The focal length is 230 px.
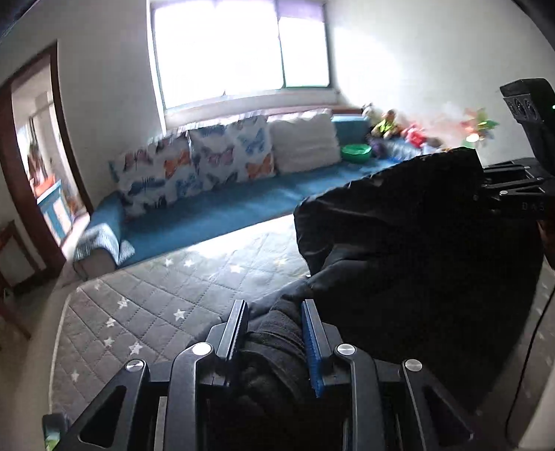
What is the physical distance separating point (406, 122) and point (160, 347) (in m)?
2.58

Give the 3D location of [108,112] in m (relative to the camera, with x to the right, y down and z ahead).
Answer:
(-1.449, -1.023, 1.386)

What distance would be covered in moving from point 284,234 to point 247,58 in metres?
2.74

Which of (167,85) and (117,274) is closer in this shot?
(117,274)

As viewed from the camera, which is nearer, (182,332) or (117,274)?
(182,332)

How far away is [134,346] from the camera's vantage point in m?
0.33

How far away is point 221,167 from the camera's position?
1736 mm

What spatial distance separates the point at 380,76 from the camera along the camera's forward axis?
1.96 meters

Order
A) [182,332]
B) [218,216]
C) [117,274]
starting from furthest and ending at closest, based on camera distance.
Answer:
[218,216]
[117,274]
[182,332]

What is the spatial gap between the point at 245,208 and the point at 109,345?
124.4cm

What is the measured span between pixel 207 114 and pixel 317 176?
1.49 meters

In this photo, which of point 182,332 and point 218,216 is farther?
point 218,216

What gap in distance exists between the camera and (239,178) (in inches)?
71.60

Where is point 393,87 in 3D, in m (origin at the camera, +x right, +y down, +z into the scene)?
(1.222, -1.503, 1.873)

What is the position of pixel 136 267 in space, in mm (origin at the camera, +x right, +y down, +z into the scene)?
(-396, 111, 542)

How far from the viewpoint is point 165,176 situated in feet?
5.19

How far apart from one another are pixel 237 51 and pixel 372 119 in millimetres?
1832

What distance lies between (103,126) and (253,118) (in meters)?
1.34

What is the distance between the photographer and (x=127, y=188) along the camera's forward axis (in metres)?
1.48

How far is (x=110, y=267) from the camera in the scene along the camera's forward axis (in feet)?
3.41

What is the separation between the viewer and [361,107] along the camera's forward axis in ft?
8.00

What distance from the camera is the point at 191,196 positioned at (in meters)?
1.74

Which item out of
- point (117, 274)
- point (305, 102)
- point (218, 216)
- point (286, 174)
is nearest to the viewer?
point (117, 274)
